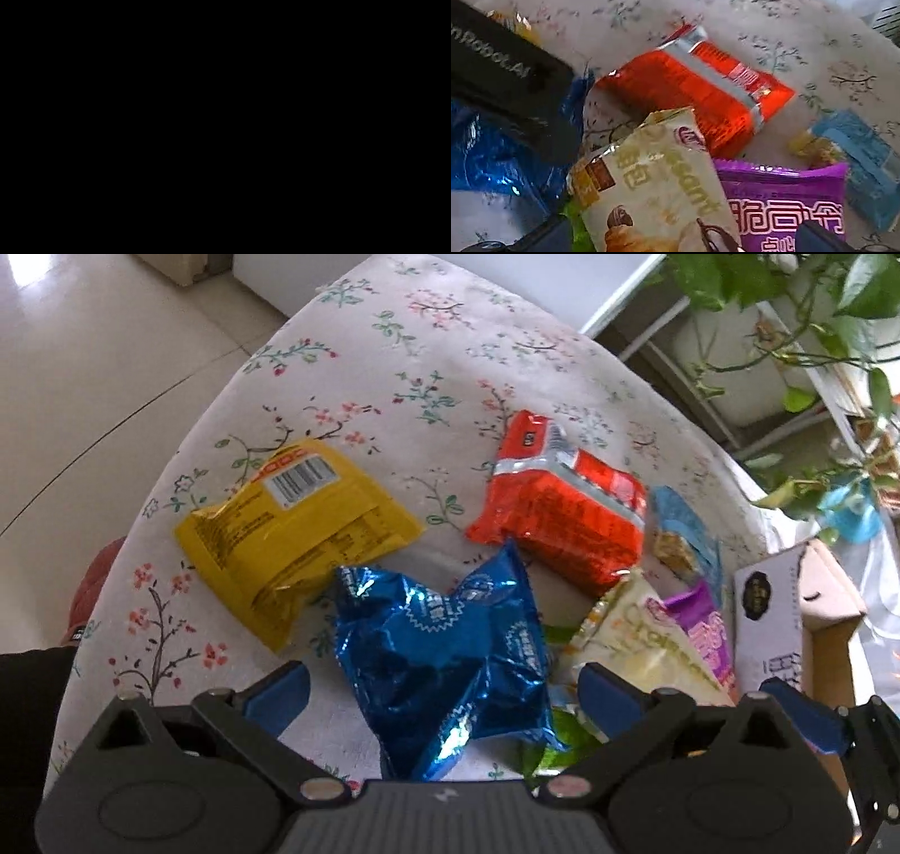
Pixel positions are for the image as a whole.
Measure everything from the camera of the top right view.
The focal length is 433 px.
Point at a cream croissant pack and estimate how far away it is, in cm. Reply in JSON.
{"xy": [673, 227], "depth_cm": 16.3}
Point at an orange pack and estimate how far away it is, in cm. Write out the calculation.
Position in the image: (703, 88)
Edges: (643, 53), (758, 130)
Apparent span = sqrt((758 - 643)**2 + (130 - 53)**2) = 138 px
Actual span ~ 8.4 cm
Depth = focal length * actual span / apparent span = 433 * 8.4 / 138 = 26.4 cm
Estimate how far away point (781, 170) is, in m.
0.221
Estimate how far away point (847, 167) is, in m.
0.233
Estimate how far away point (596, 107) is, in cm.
26.2
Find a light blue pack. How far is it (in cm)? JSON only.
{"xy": [865, 163], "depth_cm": 25.3}
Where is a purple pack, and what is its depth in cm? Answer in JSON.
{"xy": [784, 209], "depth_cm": 20.4}
